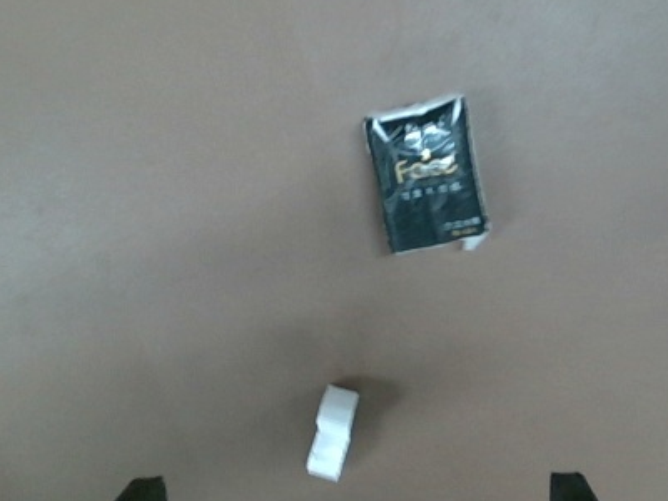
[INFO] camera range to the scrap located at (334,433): 14in
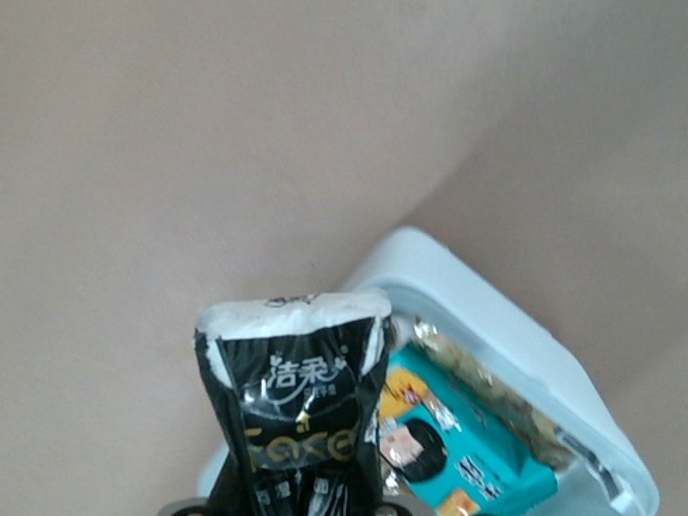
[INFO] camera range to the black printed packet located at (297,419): 5in
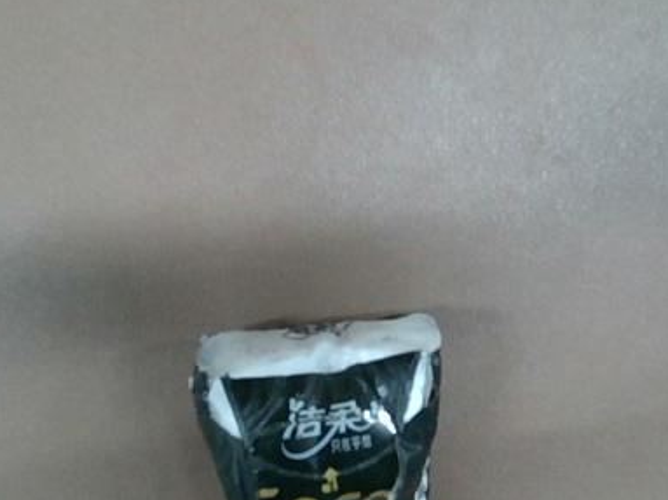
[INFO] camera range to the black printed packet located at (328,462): 5in
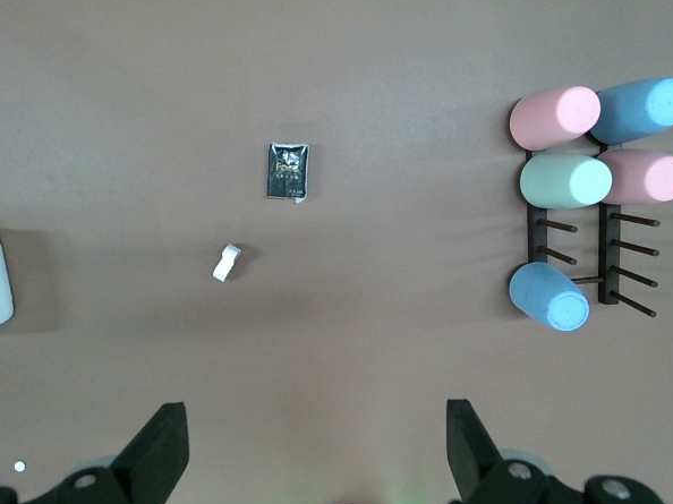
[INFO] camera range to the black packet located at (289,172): 24in
